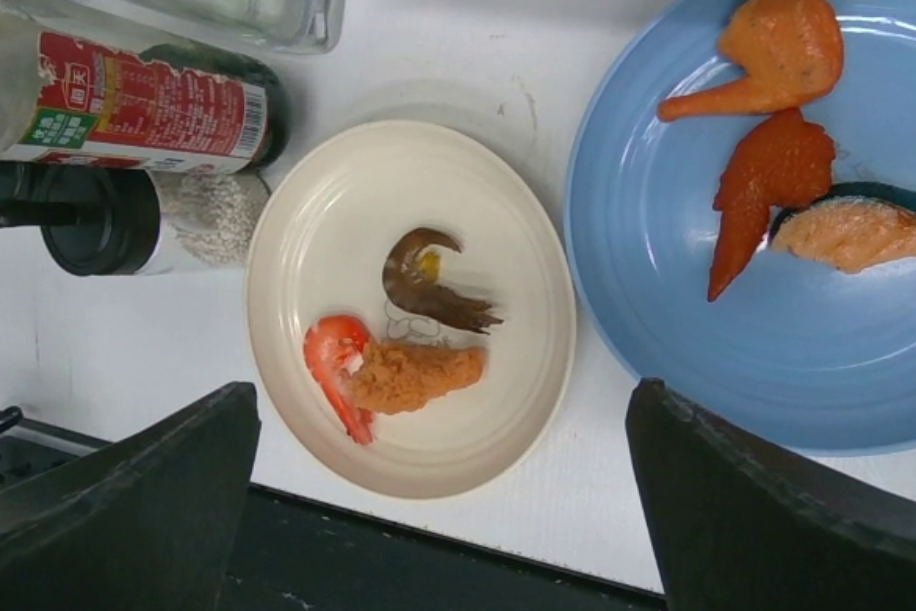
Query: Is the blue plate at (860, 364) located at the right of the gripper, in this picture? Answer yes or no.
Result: Yes.
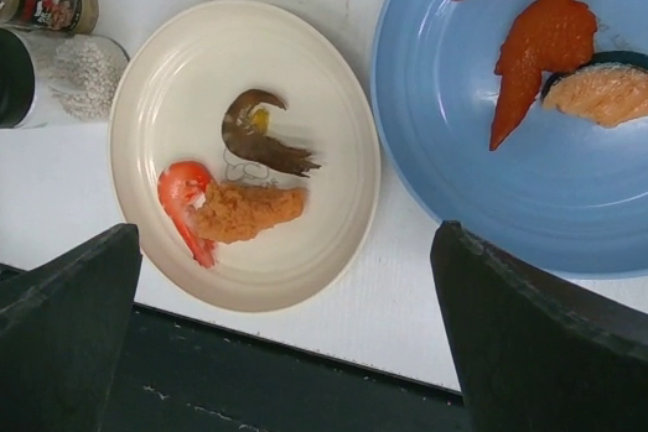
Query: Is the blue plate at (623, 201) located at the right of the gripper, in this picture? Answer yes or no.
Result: Yes.
